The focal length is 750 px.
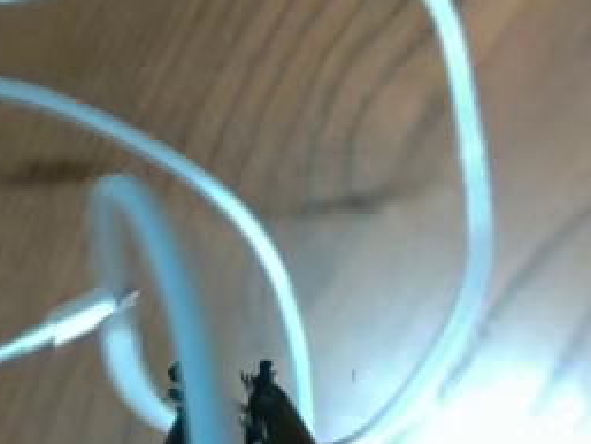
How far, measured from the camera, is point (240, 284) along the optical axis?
23.9 cm

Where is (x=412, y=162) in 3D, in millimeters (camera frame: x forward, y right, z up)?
(235, 35, 19)

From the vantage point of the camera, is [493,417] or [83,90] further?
[493,417]

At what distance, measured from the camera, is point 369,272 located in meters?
0.241

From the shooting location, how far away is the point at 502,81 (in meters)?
0.232

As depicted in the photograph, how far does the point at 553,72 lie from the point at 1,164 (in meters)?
0.172

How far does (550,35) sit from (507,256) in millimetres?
69

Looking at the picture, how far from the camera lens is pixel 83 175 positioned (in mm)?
228

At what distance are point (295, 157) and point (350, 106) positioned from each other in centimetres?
2.3

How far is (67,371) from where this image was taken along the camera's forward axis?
0.241 m

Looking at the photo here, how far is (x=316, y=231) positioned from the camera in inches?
9.35

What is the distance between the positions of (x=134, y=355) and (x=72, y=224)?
0.156ft

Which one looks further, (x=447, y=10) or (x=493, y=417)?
(x=493, y=417)

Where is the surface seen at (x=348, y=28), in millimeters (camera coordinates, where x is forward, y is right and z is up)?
(225, 15, 58)

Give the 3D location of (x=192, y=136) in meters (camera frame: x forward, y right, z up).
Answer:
(0.228, -0.032, 0.026)

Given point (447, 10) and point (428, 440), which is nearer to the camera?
point (447, 10)

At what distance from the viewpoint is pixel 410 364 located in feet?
0.816

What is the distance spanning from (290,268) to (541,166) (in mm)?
83

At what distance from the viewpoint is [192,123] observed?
22.8cm

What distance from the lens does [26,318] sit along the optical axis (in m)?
0.236
